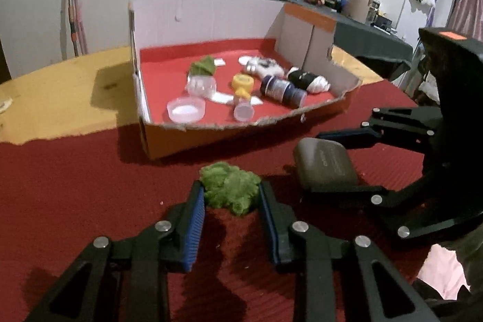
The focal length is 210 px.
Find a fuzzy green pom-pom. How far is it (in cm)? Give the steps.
Position in the image: (229, 187)
Opposite edges: (220, 208), (234, 165)
Size in pixels = √((234 − 220)² + (208 − 165)²) = 45 px
Actual size ≈ 2.5 cm
Distance from the camera = focal length × actual size / size in pixels = 210 × 2.5 / 45 = 11.7 cm
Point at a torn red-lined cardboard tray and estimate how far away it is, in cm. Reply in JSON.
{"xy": [229, 133], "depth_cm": 16.5}
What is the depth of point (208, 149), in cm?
18.6
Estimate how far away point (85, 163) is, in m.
0.155
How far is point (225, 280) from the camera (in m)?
0.109
